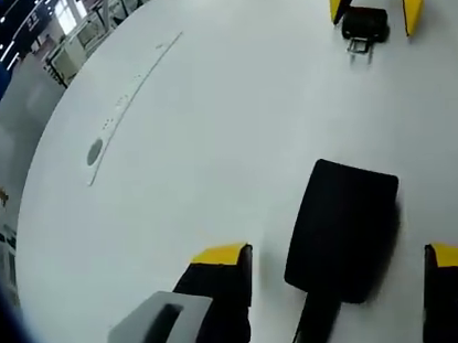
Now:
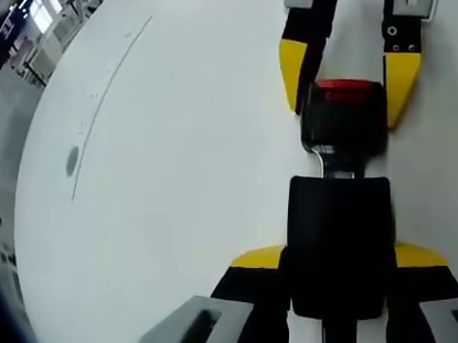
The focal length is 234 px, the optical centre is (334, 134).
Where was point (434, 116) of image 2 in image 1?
[437, 130]
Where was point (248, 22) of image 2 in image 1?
[274, 43]
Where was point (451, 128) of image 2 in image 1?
[454, 141]
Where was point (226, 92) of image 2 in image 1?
[252, 102]
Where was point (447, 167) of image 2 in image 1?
[448, 175]
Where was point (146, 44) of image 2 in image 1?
[177, 55]
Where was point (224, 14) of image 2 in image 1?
[252, 35]
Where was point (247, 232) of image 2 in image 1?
[261, 223]
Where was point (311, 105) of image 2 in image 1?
moved
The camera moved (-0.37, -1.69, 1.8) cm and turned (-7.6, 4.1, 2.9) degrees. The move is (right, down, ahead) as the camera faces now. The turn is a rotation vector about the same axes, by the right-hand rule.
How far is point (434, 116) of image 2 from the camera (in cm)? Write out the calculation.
Match in image 1: (437, 130)
Lens distortion: too large to triangulate
Estimated depth ≈ 15.9 cm
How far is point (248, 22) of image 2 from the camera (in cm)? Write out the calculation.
Match in image 1: (274, 43)
Lens distortion: too large to triangulate
Estimated depth ≈ 21.4 cm
